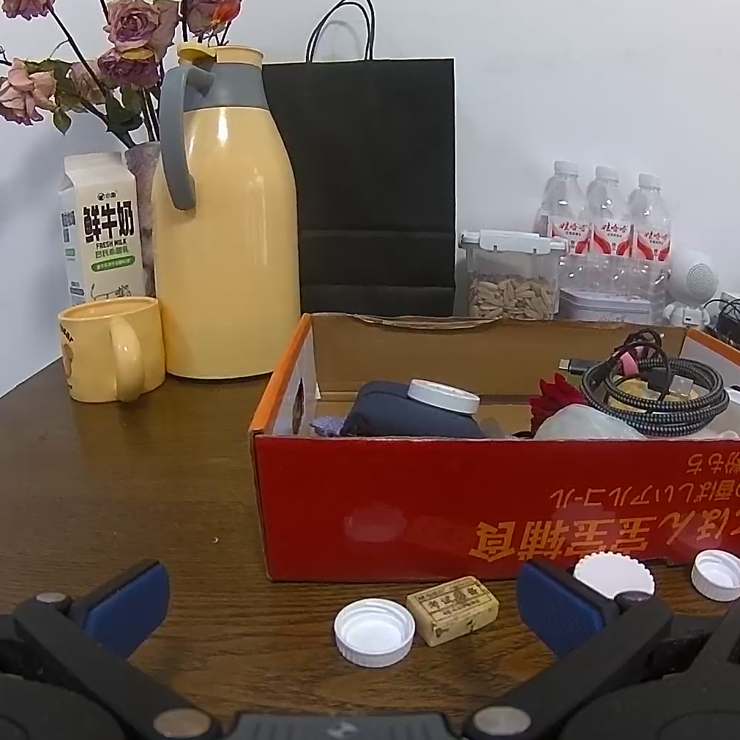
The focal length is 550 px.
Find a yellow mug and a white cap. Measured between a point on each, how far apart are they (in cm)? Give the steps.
Yellow mug: at (110, 341), depth ≈ 41.9 cm
White cap: at (374, 629), depth ≈ 19.6 cm
Difference across the image ≈ 25.2 cm
Depth difference = 41.9 − 19.6 = 22.3 cm
Total distance = √(difference across the image² + depth difference²) = √(25.2² + 22.3²) = 33.7 cm
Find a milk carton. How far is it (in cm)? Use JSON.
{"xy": [97, 192], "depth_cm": 49.4}
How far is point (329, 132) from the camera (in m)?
0.538
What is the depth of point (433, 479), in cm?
20.5
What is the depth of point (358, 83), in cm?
51.2
